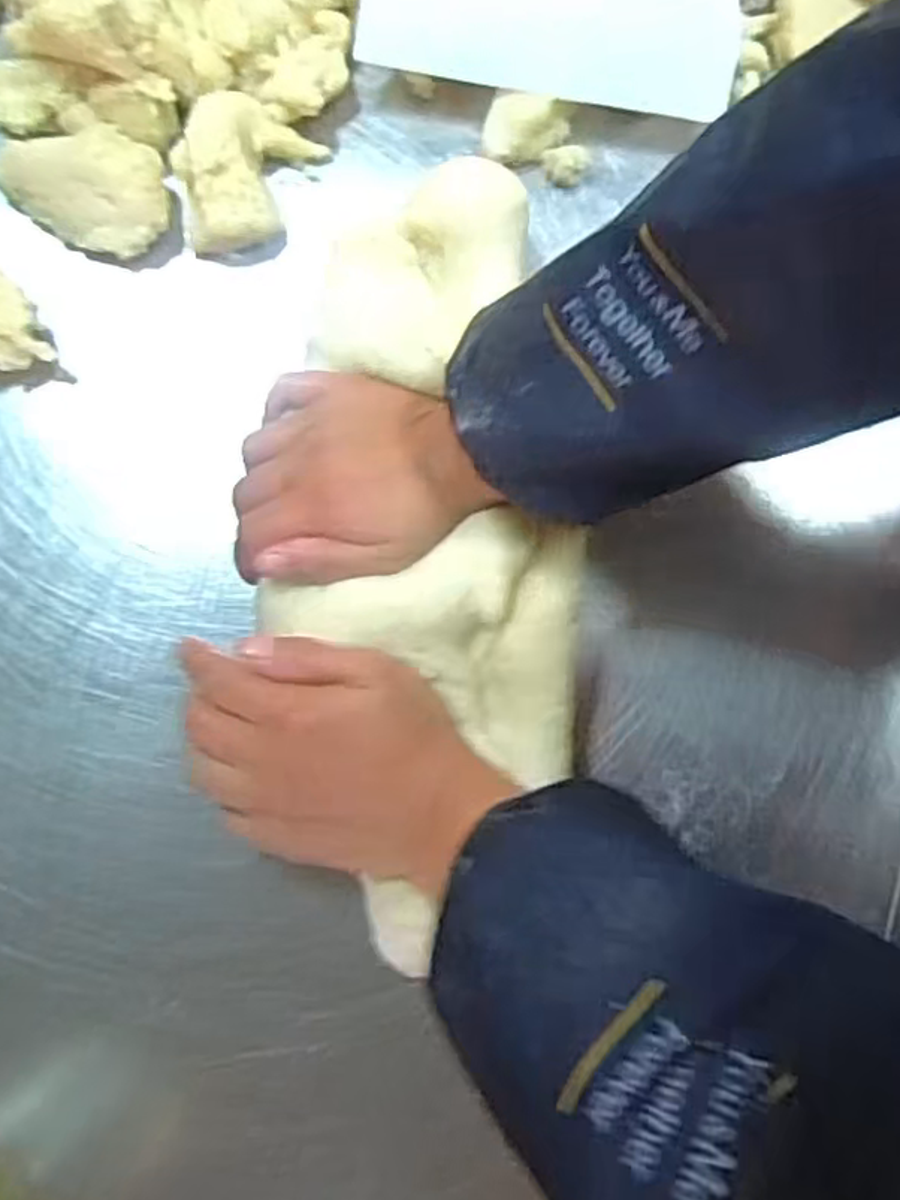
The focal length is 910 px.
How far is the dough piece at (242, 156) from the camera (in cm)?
47.7
